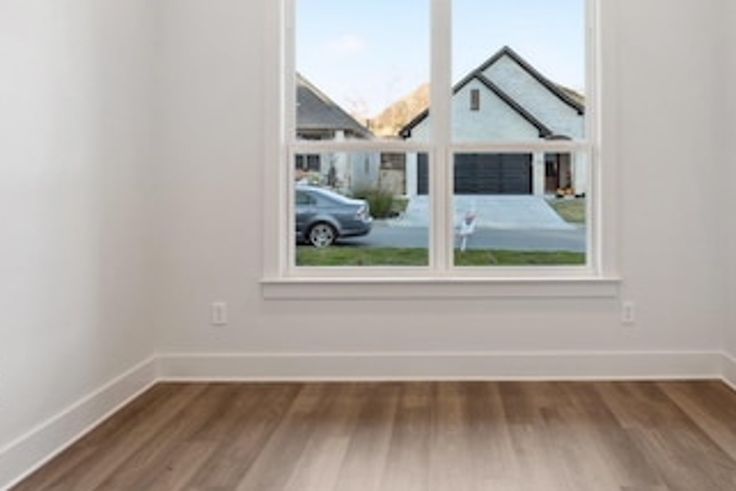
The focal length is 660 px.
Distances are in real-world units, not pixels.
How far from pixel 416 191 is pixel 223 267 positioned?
110cm

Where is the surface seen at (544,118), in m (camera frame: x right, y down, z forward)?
(1.01, -0.72, 3.57)

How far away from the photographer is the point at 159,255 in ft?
12.2

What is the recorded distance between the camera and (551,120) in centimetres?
357

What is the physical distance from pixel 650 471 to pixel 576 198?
1602 mm

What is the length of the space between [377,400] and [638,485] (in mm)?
1353

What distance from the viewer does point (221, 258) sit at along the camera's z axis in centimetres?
370

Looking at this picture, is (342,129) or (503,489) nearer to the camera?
(503,489)

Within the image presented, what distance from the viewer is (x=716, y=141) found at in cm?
329

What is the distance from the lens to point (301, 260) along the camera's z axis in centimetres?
381

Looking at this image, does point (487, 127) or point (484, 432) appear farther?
point (487, 127)

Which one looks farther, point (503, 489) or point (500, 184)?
point (500, 184)

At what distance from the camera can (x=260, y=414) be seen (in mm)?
3239

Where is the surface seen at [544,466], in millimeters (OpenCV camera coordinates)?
(680, 825, 2527)

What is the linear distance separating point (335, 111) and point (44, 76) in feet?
4.85

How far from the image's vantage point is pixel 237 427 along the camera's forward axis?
3090mm

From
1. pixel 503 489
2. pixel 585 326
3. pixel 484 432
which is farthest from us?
pixel 585 326

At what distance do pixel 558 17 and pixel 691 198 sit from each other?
4.09ft

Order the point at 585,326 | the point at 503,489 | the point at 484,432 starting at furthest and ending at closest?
1. the point at 585,326
2. the point at 484,432
3. the point at 503,489

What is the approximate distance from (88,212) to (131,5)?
1.07 m

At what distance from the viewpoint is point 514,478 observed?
245cm

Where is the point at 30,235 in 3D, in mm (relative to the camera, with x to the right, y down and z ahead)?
(-1228, -58, 2694)

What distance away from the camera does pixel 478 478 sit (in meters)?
2.47
